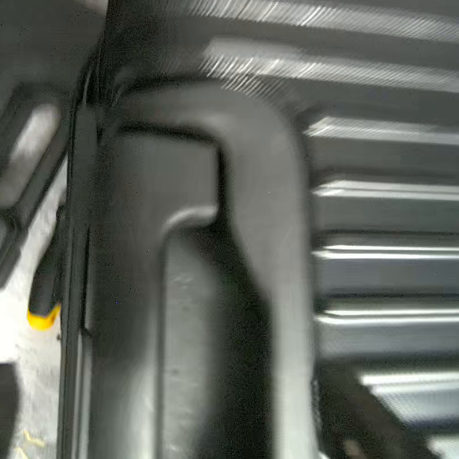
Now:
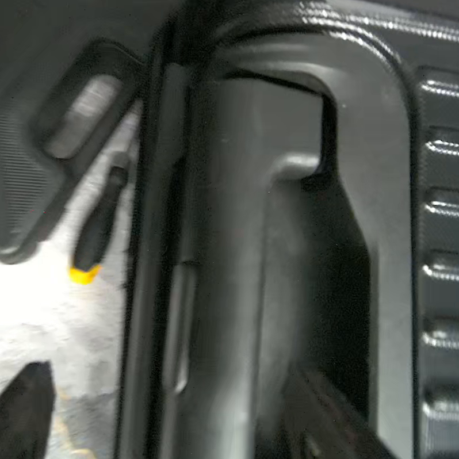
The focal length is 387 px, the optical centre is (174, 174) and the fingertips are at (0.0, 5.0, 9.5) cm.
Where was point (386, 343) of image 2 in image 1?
[285, 396]
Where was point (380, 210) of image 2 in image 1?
[275, 259]
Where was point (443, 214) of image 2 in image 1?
[337, 257]
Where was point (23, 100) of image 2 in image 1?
out of view
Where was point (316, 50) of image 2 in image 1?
[205, 99]
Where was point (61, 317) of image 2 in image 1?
[26, 363]
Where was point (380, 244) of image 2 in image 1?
[276, 294]
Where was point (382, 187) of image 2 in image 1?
[275, 236]
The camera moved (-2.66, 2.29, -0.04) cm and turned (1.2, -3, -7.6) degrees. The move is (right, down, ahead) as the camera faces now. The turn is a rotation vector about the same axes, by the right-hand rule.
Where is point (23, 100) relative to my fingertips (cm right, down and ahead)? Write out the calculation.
Match in image 1: out of view, so can't triangulate
Estimated depth ≈ 25.6 cm
Right of the camera ≈ -10.0 cm
Down from the camera ≈ -4.6 cm
From the fingertips = (right, down, depth) - fingertips = (-10.0, -4.6, 25.6) - (0.0, 5.0, 9.5) = (-10.0, -9.6, 16.1) cm
Would the fingertips close on that exact spot? no
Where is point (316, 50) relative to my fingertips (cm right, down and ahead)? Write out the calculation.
Match in image 1: (205, 99)
Lens distortion: small
Without the rotation = (205, 99) rotated by (-1.2, 3, 7.6) degrees = (234, 113)
Parallax in x = 234 - 316 = -82 px
Pixels from centre = 234 - 174 = 60 px
Depth = (focal length × move right - pixels from centre × move ahead) / parallax = (387 × (-2.66) - 60 × (-0.04)) / (-82) = (-1029.42 - (-2.4)) / (-82) = -1027.02 / (-82) = 12.5 cm
Right of the camera ≈ 4.7 cm
Down from the camera ≈ -3.8 cm
From the fingertips = (right, down, depth) - fingertips = (4.7, -3.8, 12.5) - (0.0, 5.0, 9.5) = (4.7, -8.8, 3.0) cm
Would the fingertips close on that exact spot? no
